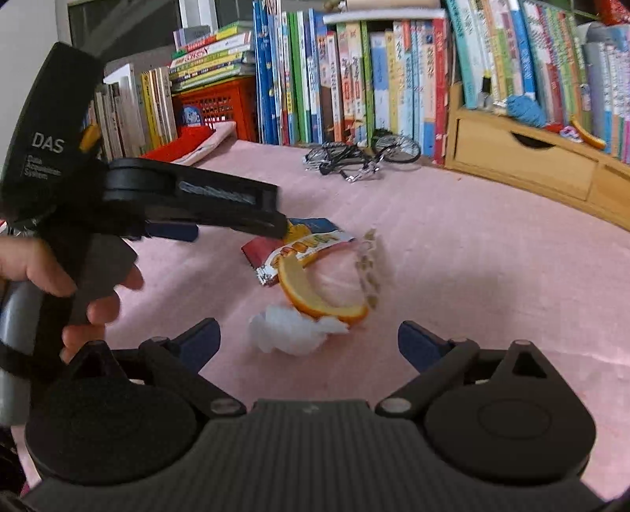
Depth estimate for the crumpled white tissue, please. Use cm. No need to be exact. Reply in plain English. Its depth is about 17 cm.
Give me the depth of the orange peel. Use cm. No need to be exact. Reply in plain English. Close to 18 cm.
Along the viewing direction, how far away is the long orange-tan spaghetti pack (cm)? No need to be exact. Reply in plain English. I can't find the long orange-tan spaghetti pack in this picture.
